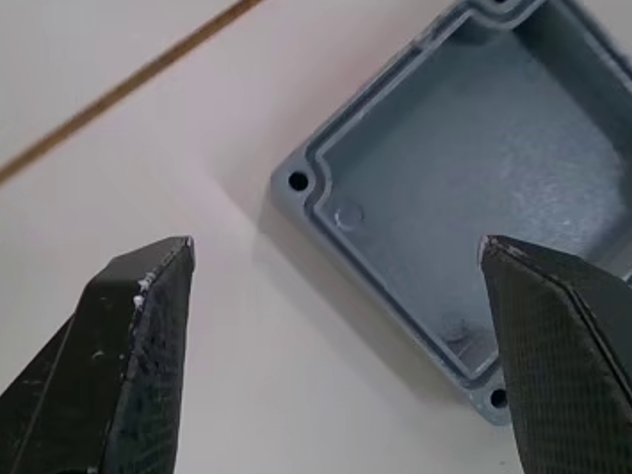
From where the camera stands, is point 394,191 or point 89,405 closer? Point 89,405 is nearer the lens.
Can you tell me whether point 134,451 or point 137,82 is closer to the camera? Point 134,451 is nearer the lens.
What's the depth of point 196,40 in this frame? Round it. The camera is 6 inches from point 196,40.
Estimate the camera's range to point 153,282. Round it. The camera is 3 inches from point 153,282.
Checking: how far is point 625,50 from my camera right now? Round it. 6 inches, roughly.
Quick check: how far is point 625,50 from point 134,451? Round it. Looks like 6 inches.
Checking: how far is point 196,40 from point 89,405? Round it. Estimated: 4 inches.
